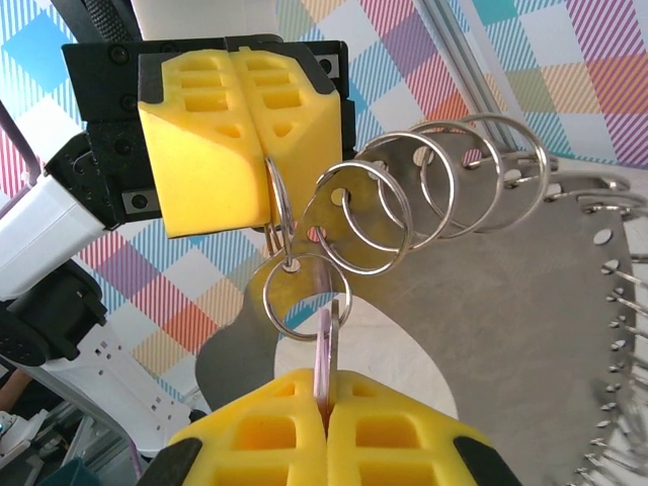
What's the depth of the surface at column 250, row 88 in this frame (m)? approximately 0.102 m
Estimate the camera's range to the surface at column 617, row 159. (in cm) approximately 62.7 cm
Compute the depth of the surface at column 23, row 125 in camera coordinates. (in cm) approximately 65.8 cm
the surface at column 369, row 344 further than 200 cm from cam no
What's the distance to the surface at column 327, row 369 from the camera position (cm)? approximately 7.8 cm
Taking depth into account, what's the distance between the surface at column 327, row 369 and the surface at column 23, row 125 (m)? approximately 0.795 m
